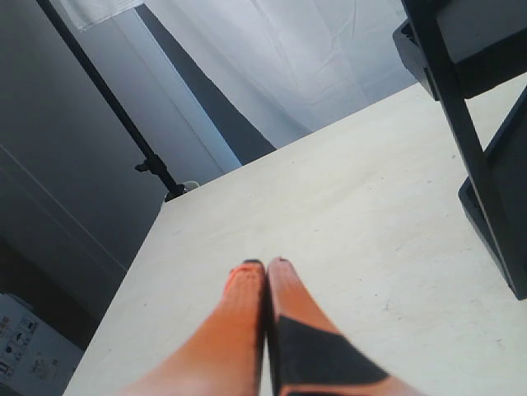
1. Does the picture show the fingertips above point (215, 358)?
yes
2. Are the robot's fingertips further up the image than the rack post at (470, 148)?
no
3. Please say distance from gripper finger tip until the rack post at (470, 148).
18.4 centimetres
